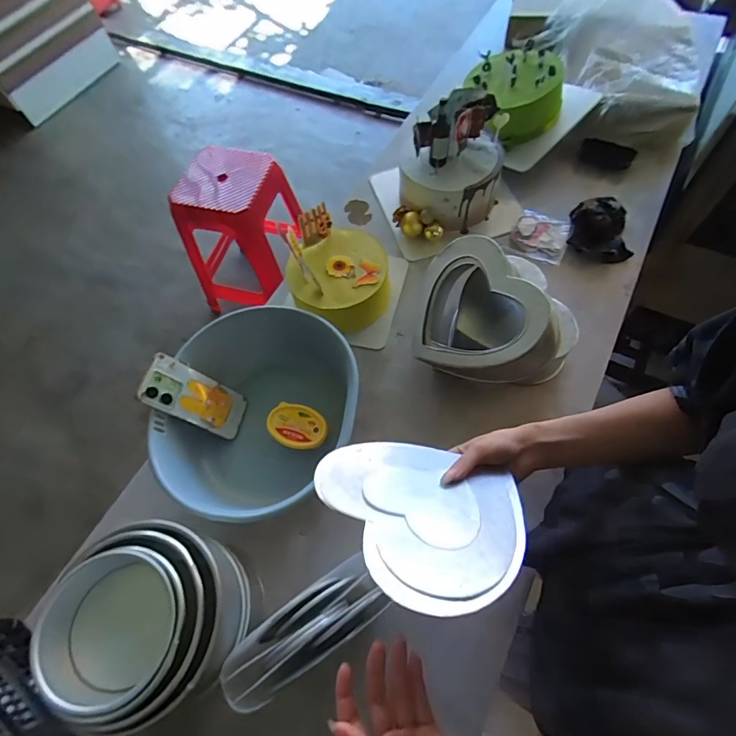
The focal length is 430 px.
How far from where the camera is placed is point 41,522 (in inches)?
50.48

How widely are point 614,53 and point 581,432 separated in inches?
37.50

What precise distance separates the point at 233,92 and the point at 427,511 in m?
2.493

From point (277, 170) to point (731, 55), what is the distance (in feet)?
3.903

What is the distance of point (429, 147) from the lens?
0.796 m

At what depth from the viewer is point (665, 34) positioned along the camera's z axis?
959mm

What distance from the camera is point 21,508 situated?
1261 millimetres

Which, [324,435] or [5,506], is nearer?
[324,435]

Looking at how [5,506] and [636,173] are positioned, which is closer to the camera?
[636,173]

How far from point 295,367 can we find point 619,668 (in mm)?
562

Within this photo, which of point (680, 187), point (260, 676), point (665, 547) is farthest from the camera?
point (680, 187)

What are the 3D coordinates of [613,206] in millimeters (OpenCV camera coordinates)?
(461, -303, 806)

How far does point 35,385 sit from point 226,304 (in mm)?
686

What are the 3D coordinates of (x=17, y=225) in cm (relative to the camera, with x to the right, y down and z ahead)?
(-140.0, -56.9, 171.7)

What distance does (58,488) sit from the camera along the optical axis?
1297mm

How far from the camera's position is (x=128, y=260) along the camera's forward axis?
5.925 feet

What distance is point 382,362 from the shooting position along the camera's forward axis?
2.462 feet

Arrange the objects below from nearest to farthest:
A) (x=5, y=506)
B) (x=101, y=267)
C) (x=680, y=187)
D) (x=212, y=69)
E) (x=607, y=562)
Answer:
(x=607, y=562)
(x=680, y=187)
(x=5, y=506)
(x=101, y=267)
(x=212, y=69)

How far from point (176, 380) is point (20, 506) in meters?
1.044

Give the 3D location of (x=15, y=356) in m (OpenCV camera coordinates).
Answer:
(-1.172, -0.039, 1.429)

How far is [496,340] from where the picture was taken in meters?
0.741

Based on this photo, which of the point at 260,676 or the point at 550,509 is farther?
the point at 550,509

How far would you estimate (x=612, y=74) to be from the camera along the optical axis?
91.7 centimetres
